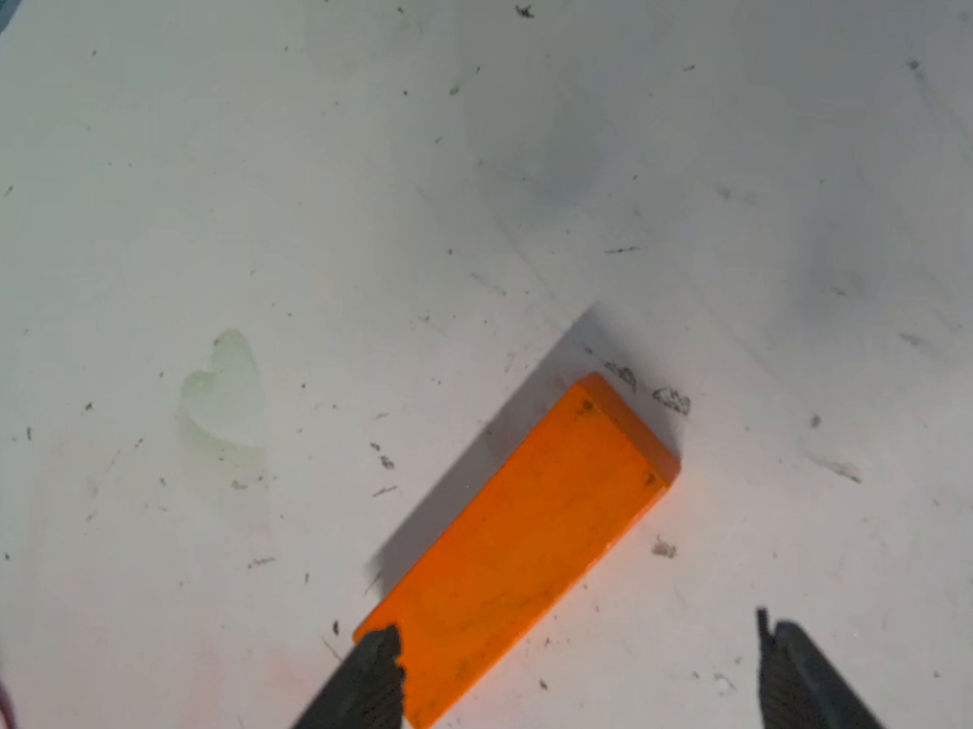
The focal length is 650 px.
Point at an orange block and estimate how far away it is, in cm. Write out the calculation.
Position in the image: (591, 468)
Edge pixels: (465, 510), (557, 600)
Size in pixels = sqrt((557 - 465)**2 + (600 - 510)**2) = 129 px
True size ~ 2.8 cm
Distance = focal length * true size / size in pixels = 650 * 2.8 / 129 = 14.1 cm
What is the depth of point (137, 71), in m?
0.210
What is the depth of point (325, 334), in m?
0.183
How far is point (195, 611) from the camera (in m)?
0.206
